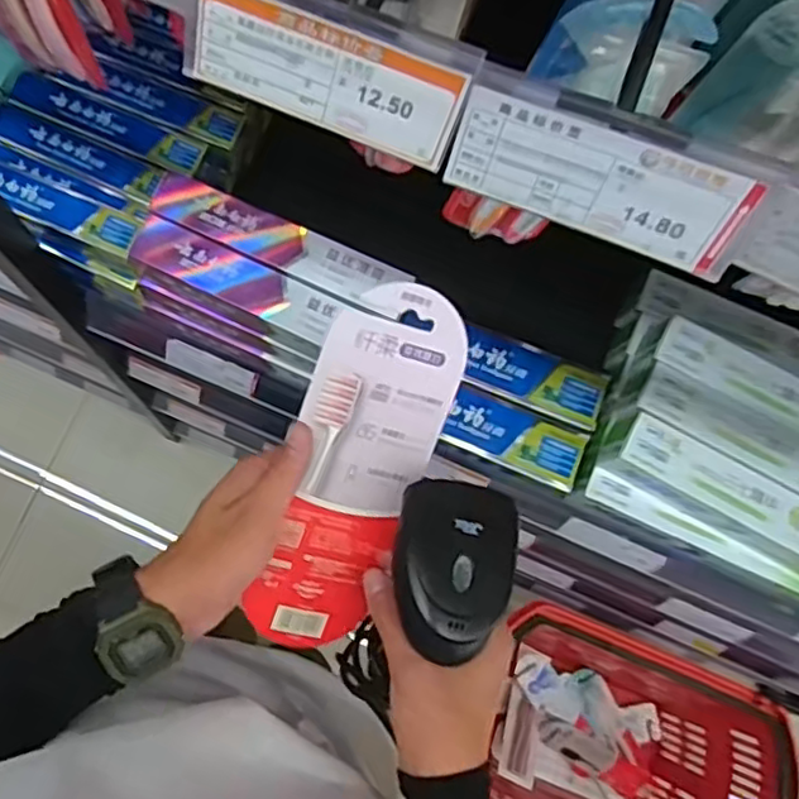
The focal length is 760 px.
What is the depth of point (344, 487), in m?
0.419
